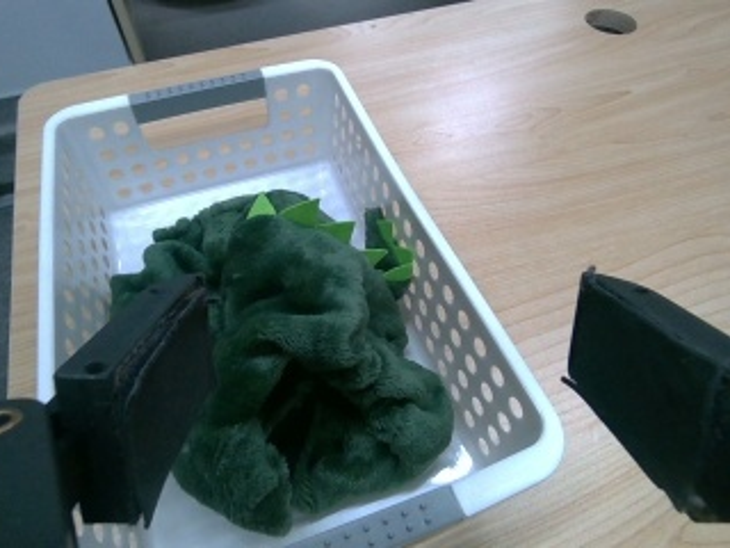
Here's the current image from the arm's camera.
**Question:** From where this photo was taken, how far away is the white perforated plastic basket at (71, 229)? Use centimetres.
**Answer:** about 24.3 centimetres

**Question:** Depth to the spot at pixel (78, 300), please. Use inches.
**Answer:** about 8.8 inches

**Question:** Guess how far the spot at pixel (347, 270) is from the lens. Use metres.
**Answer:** about 0.196 metres

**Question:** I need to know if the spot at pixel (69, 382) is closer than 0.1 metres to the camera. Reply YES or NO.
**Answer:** YES

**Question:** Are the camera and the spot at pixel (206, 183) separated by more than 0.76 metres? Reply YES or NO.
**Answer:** NO

